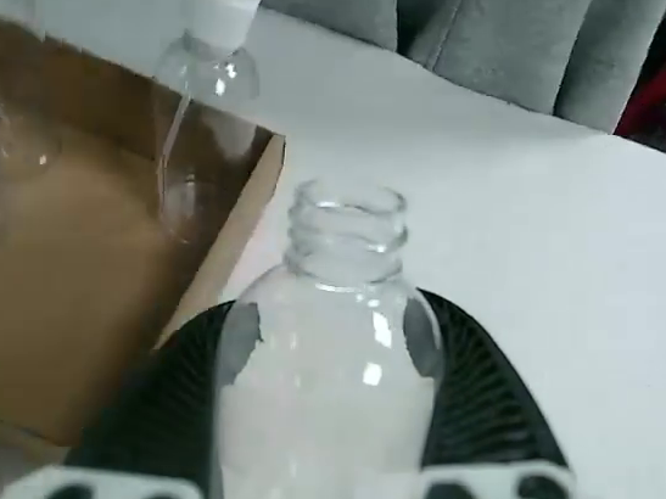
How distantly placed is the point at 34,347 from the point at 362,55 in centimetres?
31.5

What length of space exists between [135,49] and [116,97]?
4.40 inches

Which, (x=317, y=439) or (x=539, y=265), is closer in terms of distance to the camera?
(x=317, y=439)

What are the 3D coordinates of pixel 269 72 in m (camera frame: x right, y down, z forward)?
(-0.045, -0.127, 0.396)

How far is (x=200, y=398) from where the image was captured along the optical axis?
0.099 metres

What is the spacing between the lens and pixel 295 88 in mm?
394

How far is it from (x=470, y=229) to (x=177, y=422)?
29.2cm

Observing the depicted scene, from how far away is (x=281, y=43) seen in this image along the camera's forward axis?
417mm

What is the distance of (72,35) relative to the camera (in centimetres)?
36.5

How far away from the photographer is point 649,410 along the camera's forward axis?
11.86 inches

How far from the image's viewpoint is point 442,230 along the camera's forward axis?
34.9 centimetres

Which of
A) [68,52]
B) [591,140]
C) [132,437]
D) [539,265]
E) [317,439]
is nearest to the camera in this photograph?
[132,437]

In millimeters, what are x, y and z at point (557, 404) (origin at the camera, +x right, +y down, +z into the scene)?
(118, 82, 286)

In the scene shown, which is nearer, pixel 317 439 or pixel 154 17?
pixel 317 439

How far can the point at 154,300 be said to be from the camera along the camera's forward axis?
0.266 meters

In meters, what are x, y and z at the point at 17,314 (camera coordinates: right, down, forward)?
(-0.138, 0.029, 0.245)

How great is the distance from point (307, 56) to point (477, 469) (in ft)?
1.251

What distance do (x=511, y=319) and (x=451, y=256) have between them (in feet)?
0.170

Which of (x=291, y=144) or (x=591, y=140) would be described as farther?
(x=591, y=140)

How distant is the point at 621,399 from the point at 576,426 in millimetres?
40

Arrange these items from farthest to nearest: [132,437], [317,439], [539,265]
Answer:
[539,265], [317,439], [132,437]

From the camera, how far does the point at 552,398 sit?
288mm

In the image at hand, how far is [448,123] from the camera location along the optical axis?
419 millimetres
